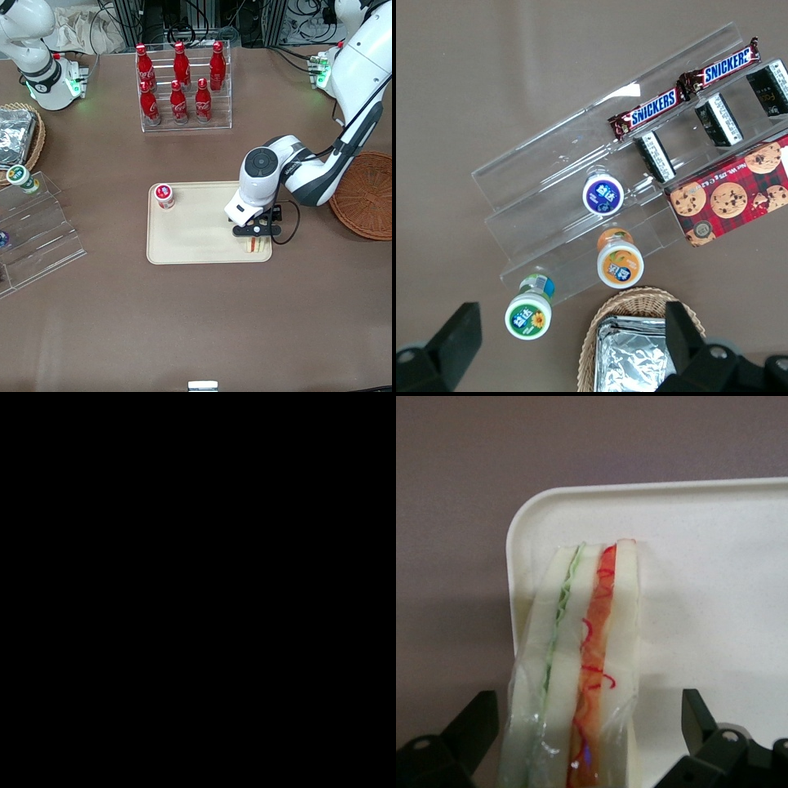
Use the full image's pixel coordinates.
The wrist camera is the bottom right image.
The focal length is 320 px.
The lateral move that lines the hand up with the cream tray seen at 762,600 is 8.8 cm right.
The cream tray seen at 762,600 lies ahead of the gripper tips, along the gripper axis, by 3.0 cm.
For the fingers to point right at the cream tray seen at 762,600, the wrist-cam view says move up.
